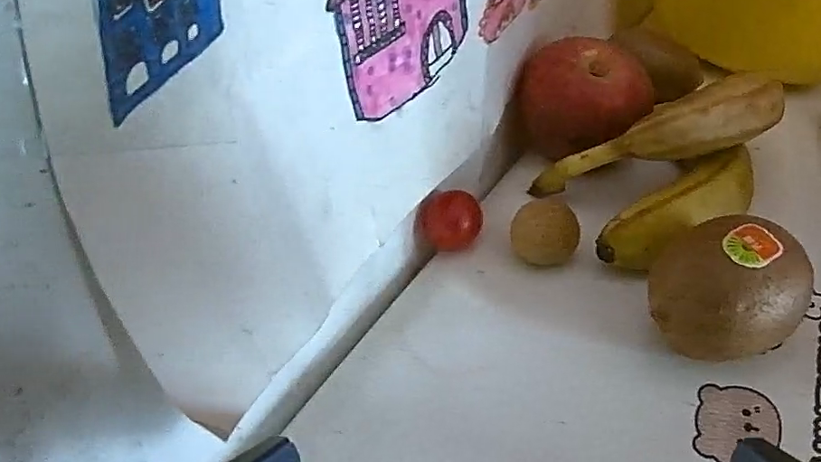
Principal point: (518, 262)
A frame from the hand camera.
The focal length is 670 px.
Can you work out the 3D position of the red apple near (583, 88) relative to the camera? Please use x right, y down, z forward and give the numbers in cm. [3.5, -9.6, 32.1]
